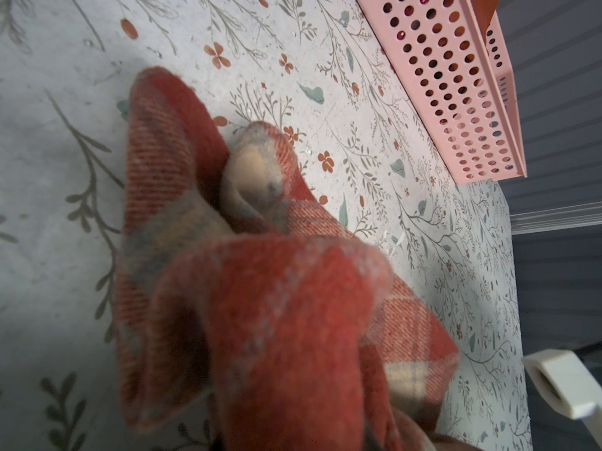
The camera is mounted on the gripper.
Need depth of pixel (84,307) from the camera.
Close to 82 mm.
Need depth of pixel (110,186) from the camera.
Close to 93 mm.
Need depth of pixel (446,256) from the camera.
Close to 331 mm.
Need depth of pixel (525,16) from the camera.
Close to 412 mm.
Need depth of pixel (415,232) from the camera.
Close to 277 mm.
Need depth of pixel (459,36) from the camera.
Close to 258 mm.
